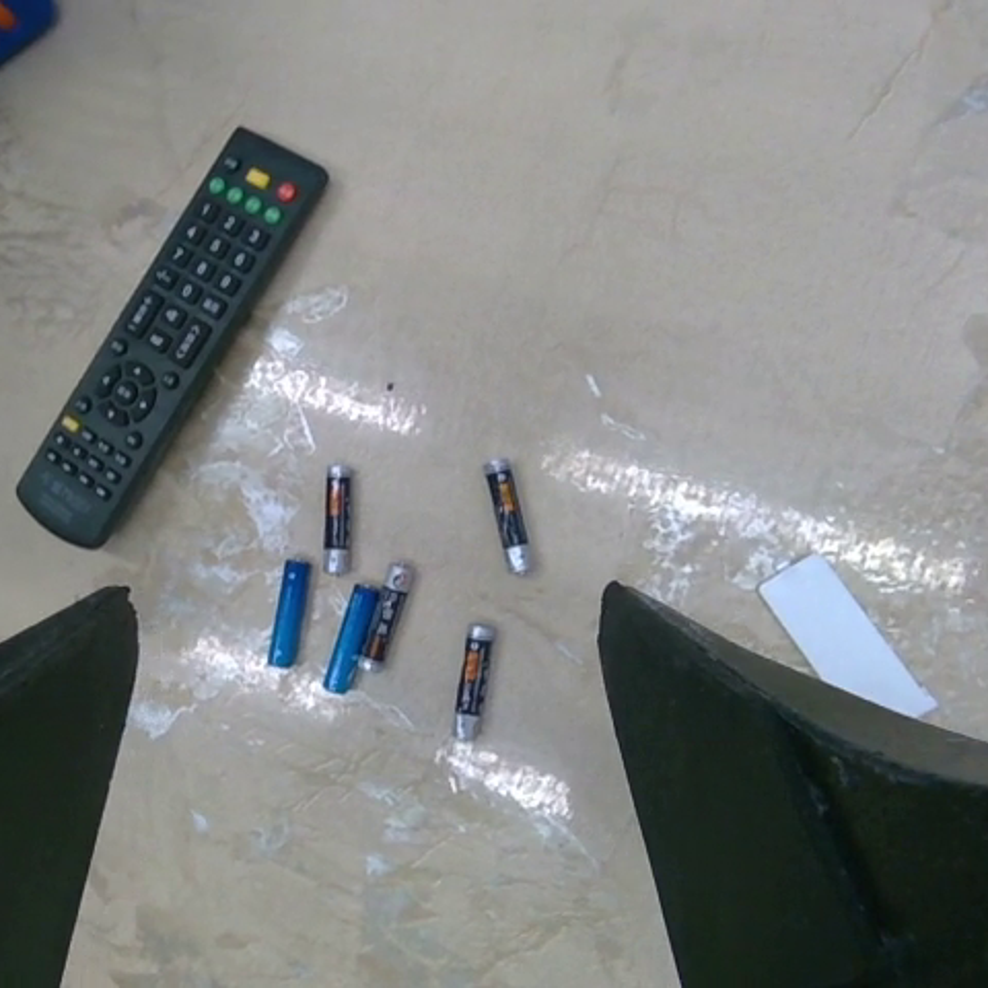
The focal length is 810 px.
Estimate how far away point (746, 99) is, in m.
0.290
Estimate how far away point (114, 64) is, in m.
0.369
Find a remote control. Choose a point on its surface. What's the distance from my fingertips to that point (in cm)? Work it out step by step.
Where the fingertips would meet: at (367, 604), depth: about 14.9 cm
Remote control: at (200, 289), depth: about 32.7 cm
Ahead = object depth - fingertip depth = 32.7 - 14.9 = 17.8 cm
Right of the fingertips: about -6.9 cm
Down from the fingertips: about -10.6 cm
Straight-line distance = sqrt(ahead^2 + right^2 + down^2) = sqrt(17.8^2 + (-6.9)^2 + (-10.6)^2) = 21.8 cm
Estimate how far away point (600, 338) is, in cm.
30.0
